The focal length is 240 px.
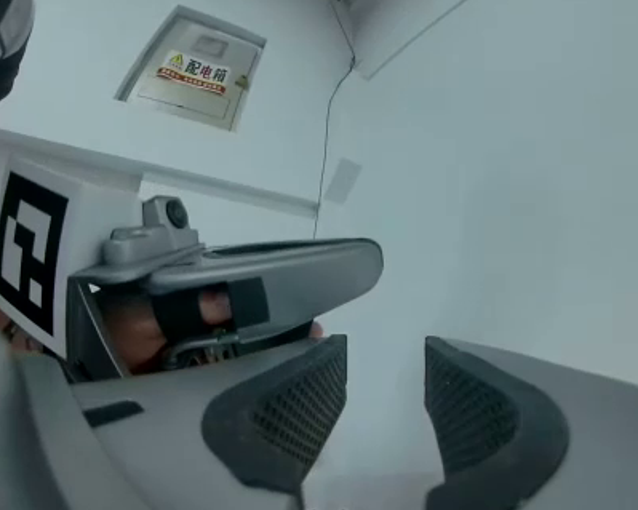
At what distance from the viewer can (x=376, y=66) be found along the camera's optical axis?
900 millimetres

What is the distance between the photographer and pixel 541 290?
0.344 meters

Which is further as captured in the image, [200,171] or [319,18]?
[319,18]

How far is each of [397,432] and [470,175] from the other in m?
0.777

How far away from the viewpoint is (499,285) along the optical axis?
426mm

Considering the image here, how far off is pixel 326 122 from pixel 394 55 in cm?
43.3

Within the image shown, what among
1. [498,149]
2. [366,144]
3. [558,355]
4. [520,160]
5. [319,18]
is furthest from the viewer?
[319,18]

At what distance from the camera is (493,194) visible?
443 millimetres

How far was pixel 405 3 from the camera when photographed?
74.0 centimetres

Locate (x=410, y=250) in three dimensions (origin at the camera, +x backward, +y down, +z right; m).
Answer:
(-0.671, -0.010, 0.263)

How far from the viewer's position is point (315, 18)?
103.6 cm

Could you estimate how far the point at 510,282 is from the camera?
404 mm

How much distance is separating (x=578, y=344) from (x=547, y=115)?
1.580 feet

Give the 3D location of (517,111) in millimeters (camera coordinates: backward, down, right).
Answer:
(-372, -331, 448)

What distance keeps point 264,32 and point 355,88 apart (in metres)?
0.542

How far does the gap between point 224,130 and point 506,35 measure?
3.224 ft

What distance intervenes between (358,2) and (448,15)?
3.665 feet

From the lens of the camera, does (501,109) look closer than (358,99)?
Yes

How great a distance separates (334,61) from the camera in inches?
41.94

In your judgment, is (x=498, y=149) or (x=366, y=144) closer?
(x=498, y=149)

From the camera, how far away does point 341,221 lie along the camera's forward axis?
1.017 m

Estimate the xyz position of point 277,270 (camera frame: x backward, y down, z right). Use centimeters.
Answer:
(-10.1, 0.7, -1.7)

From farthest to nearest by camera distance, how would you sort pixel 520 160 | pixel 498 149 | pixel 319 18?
pixel 319 18 > pixel 498 149 > pixel 520 160
